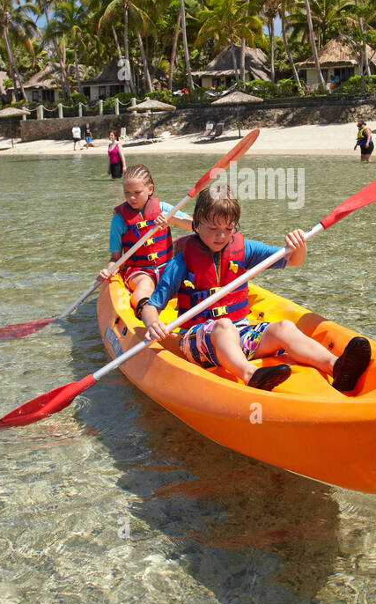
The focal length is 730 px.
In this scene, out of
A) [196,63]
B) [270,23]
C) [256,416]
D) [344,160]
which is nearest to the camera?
[256,416]

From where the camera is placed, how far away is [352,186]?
1746 centimetres

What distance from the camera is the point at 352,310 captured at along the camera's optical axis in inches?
291

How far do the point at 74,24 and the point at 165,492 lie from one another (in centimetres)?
5271

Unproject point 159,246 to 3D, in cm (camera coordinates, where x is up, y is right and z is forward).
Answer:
(50, -25, 651)

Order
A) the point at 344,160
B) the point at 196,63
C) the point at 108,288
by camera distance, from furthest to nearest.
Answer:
the point at 196,63, the point at 344,160, the point at 108,288

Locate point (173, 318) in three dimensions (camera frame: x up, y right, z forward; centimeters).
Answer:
(-10, -10, 505)

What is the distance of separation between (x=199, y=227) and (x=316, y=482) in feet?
5.36

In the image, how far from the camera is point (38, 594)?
352cm

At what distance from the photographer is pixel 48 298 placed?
868cm

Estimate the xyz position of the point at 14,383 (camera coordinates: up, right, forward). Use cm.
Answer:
(-64, -138, 614)

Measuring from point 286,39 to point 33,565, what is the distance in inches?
1779

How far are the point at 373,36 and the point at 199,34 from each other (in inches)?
429

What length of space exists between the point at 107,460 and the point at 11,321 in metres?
3.53

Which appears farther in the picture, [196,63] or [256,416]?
[196,63]

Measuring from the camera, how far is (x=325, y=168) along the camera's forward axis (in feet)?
75.1

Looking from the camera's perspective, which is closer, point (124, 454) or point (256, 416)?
point (256, 416)

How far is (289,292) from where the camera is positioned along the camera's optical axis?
27.3 feet

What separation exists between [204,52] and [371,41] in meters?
14.0

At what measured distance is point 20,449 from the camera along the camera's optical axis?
4987mm

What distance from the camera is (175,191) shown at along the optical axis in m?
19.7

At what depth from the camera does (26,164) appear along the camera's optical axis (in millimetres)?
35387

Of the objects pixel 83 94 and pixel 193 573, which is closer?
pixel 193 573
